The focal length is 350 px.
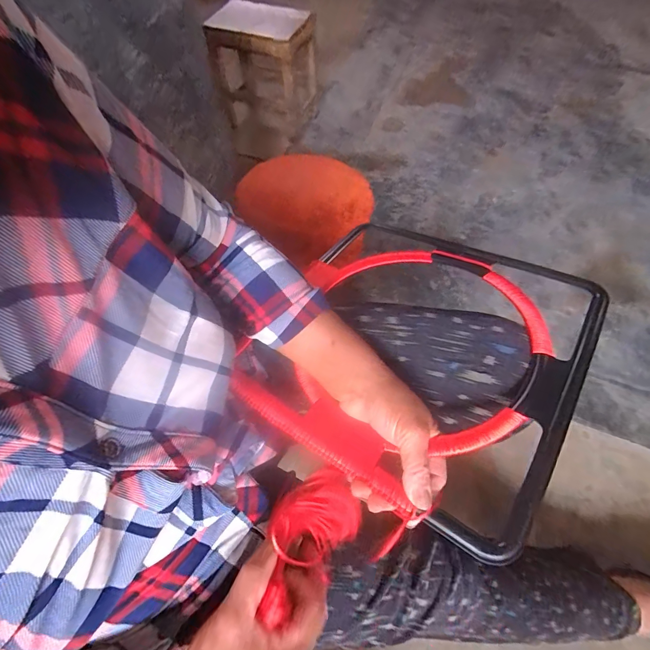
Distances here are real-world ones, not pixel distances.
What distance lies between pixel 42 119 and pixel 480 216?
1.127 meters

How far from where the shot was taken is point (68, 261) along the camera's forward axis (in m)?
0.184

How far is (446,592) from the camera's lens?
407mm

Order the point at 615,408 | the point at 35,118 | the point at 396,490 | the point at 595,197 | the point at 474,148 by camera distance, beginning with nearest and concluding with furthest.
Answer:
the point at 35,118 < the point at 396,490 < the point at 615,408 < the point at 595,197 < the point at 474,148

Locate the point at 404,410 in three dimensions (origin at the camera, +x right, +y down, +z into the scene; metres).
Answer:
(0.067, 0.073, 0.293)

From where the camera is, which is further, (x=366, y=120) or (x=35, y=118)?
(x=366, y=120)

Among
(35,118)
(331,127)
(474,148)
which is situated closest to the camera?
(35,118)

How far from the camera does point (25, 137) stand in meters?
0.161

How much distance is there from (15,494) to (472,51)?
2.127 metres

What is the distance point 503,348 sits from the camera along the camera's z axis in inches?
13.80

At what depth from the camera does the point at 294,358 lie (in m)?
0.363

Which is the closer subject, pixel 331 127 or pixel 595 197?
pixel 595 197

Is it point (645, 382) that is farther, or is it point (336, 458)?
point (645, 382)

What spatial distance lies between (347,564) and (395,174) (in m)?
1.163

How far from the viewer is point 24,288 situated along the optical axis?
0.172 m

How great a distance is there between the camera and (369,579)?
38.4 centimetres

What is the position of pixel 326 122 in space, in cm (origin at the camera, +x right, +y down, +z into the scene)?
(0.5, -82.0, 139.6)

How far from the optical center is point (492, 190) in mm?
1135

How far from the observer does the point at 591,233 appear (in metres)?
1.052

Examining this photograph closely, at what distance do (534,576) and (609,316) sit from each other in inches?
28.21

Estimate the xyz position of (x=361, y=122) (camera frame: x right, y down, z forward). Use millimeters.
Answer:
(149, -822, 1399)

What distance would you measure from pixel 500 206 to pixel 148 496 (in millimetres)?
1204

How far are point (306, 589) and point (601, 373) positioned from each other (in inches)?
33.93
